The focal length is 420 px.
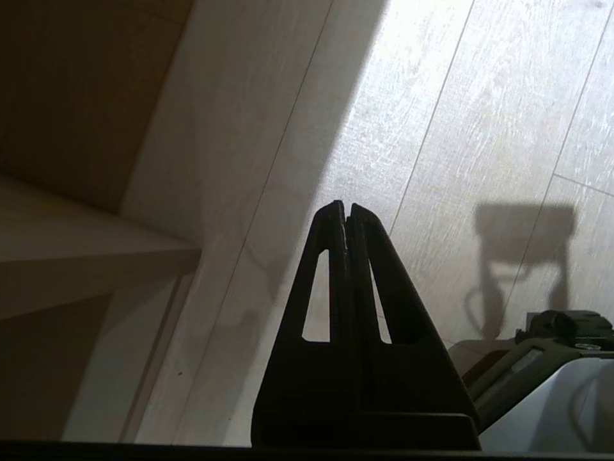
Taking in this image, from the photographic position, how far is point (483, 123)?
579 mm

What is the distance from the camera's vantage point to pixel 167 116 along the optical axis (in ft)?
1.92

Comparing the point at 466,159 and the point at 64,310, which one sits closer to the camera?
the point at 64,310

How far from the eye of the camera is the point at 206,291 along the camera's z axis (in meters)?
0.58

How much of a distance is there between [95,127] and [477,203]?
1.788 feet

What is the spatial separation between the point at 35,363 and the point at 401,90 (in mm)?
606

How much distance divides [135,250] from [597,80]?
63.5 cm

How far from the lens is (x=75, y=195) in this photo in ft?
1.92

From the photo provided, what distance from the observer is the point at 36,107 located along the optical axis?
1.924 ft

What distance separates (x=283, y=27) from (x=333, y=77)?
0.320ft

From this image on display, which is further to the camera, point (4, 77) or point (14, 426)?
point (4, 77)

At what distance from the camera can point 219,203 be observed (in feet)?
1.92

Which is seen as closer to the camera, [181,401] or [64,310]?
[64,310]

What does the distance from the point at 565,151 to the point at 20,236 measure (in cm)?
63.8

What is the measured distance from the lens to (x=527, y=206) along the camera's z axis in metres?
0.58

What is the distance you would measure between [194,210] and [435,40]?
41.1 cm

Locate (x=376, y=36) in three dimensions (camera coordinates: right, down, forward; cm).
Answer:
(9.6, -27.0, 58.1)

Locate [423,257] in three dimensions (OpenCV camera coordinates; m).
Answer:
(0.161, 0.037, 0.580)

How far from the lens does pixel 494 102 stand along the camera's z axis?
0.58 meters

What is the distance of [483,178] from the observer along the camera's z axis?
0.58 m

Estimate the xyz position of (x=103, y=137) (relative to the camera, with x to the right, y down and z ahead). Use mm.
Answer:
(-285, -131, 586)
